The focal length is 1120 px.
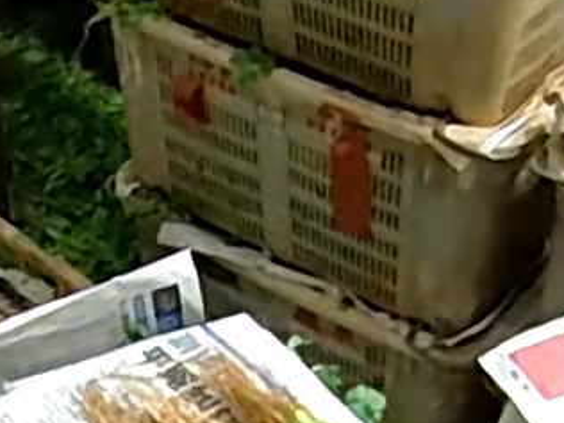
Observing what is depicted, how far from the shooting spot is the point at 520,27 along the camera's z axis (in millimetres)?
1222

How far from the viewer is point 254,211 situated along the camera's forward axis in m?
1.623

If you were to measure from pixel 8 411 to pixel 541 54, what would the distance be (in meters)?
0.875

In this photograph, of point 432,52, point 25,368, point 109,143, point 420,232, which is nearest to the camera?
point 25,368

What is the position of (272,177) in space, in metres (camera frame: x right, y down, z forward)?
(-0.014, -0.048, 1.557)

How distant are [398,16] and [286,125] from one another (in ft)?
0.856

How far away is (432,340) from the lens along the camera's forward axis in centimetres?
151.2

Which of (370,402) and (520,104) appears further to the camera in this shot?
(520,104)

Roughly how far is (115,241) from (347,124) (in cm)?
82.0

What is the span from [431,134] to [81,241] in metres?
0.996

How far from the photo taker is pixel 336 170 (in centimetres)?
144.4

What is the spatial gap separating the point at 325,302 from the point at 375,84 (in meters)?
0.383

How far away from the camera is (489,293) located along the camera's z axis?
4.880 feet

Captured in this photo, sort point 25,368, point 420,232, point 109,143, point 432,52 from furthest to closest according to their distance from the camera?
point 109,143 > point 420,232 > point 432,52 > point 25,368

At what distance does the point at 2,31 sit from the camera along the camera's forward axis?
269.9 cm

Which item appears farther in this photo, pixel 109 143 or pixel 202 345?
pixel 109 143

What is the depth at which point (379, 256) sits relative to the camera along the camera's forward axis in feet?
4.936

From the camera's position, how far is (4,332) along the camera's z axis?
703 mm

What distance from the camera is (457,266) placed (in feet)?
4.846

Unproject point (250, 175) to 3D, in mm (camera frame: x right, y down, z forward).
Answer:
(-44, -51, 1586)

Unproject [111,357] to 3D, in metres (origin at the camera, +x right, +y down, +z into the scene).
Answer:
(-0.109, 0.094, 0.721)

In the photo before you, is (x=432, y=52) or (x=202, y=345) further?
(x=432, y=52)

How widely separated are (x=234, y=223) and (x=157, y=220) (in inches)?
5.49
